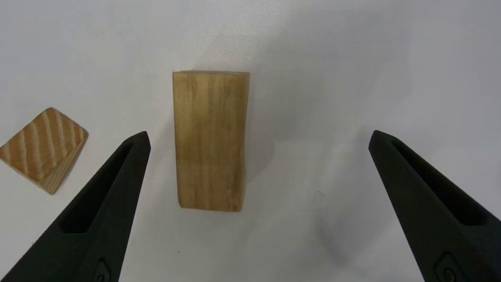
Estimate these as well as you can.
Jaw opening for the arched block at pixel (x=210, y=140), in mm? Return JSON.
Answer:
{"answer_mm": 30}
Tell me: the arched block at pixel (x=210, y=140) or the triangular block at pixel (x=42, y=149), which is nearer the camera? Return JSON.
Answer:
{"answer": "arched block"}
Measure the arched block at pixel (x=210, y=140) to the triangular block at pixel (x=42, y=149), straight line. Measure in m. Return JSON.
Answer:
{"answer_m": 0.090}
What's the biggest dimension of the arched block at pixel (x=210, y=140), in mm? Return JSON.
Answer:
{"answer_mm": 60}
